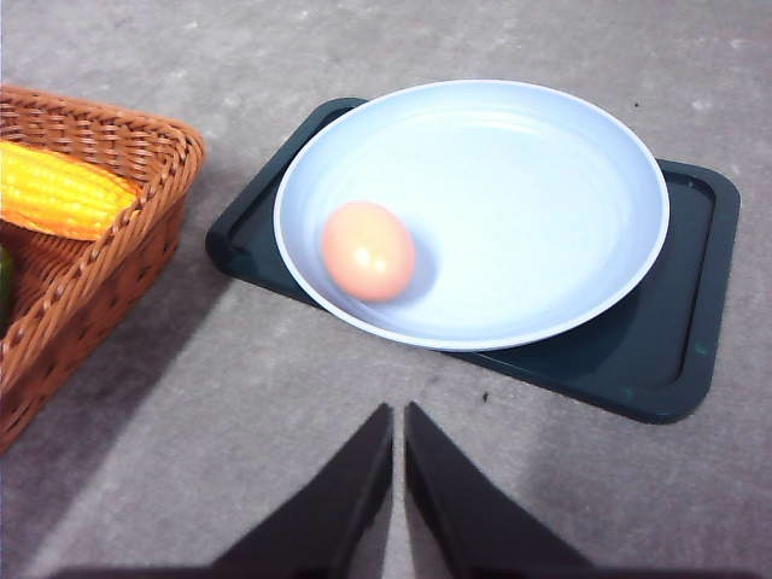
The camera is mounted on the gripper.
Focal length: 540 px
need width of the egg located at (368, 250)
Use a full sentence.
The egg located at (368, 250) is roughly 4.4cm across.
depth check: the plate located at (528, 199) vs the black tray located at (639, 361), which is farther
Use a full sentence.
Of the plate located at (528, 199) and the black tray located at (639, 361), the camera is farther from the plate.
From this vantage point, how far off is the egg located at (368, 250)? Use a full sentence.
From the viewpoint of this photo, the egg located at (368, 250) is 24.8cm away.
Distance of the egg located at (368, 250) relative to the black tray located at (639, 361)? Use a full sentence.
Between the black tray located at (639, 361) and the egg located at (368, 250), the distance is 13.1cm.
